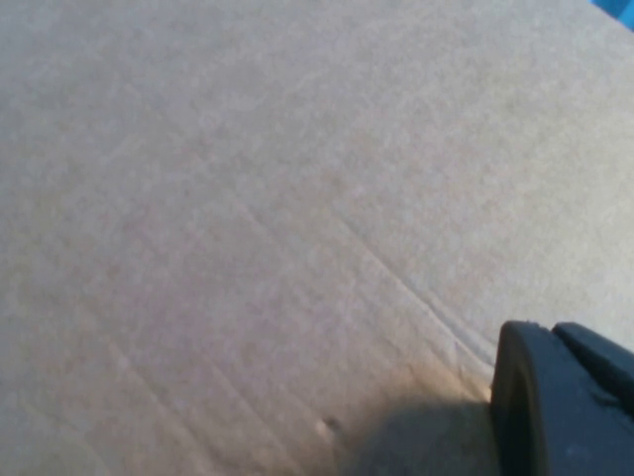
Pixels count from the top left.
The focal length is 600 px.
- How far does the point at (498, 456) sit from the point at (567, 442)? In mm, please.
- Roughly 40 mm
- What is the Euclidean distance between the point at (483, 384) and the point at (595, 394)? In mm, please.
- Roughly 39 mm
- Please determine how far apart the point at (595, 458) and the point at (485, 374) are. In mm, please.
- Roughly 55 mm
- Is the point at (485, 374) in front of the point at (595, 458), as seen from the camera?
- No
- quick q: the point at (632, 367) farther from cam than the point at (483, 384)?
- No
